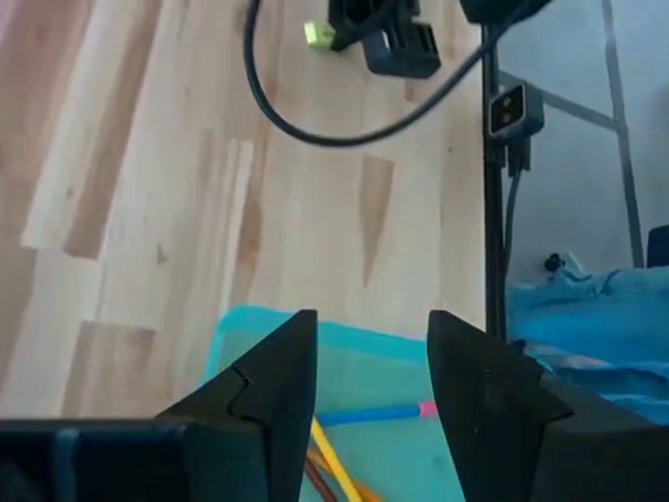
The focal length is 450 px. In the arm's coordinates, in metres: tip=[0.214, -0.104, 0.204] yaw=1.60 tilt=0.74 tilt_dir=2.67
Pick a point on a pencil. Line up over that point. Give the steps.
Pencil: pixel (340, 474)
Where the gripper would land: (223, 367)
Gap right in the picture ≈ 0.083 m
Gap up in the picture ≈ -0.071 m
Picture right, in the arm's axes = (cos(yaw), sin(yaw)) = (cos(1.60), sin(1.60)) = (-0.029, 1.000)
Picture up, in the arm's axes = (-sin(yaw), cos(yaw)) = (-1.000, -0.029)
Move = gap right × picture right + gap up × picture up = 0.083 × (-0.029, 1.000) + (-0.071) × (-1.000, -0.029) = (0.069, 0.085) m
Goal = tip + move = (0.214, -0.104) + (0.069, 0.085) = (0.283, -0.019) m
Length of the move = √(0.069² + 0.085²) = 0.109 m
Lined up before moving (within 0.02 m)? 0.109 ≥ 0.02, so no
